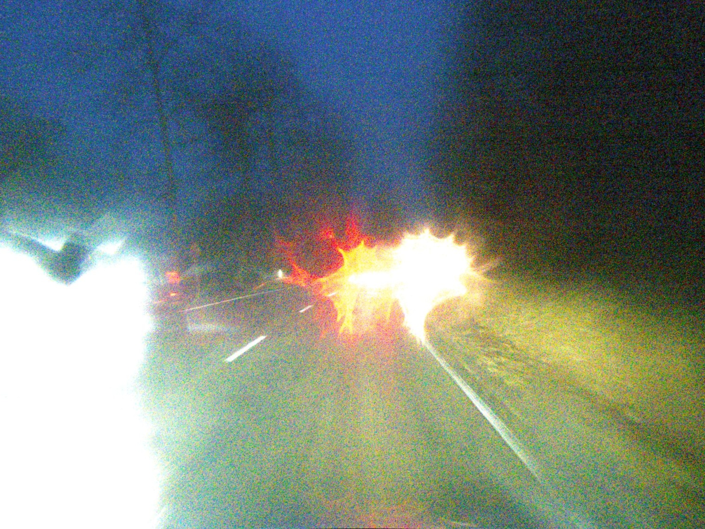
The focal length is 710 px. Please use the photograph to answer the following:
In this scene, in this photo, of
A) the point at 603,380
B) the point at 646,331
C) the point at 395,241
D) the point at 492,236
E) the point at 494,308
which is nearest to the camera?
the point at 603,380

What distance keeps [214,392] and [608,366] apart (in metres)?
4.83

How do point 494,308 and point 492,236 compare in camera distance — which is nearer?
point 494,308

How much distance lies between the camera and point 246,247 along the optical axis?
5414 cm

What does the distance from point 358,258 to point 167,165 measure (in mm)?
13145

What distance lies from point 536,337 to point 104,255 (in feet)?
24.5

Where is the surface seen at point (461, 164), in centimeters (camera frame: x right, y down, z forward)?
(574, -505, 3750)

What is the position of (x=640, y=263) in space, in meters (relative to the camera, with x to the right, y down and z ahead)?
(6.51, -0.03, 16.05)

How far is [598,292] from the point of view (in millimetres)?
13144

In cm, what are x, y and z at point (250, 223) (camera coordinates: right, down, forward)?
(-775, -295, 5418)

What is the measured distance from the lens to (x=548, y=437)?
648 cm

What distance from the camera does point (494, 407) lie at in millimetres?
7748

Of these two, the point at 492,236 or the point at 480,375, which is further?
the point at 492,236

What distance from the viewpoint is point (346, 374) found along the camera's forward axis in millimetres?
9549

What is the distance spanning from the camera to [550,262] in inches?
810

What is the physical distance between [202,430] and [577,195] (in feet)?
63.4

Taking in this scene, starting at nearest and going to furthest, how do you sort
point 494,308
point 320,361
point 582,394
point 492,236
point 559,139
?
point 582,394 < point 320,361 < point 494,308 < point 559,139 < point 492,236

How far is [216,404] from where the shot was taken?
25.1 feet

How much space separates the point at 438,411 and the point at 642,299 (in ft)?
17.0

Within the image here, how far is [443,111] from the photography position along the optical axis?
35.9 meters

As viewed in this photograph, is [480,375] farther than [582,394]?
Yes

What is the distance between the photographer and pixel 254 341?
13817 millimetres

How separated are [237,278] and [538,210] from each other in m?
30.4
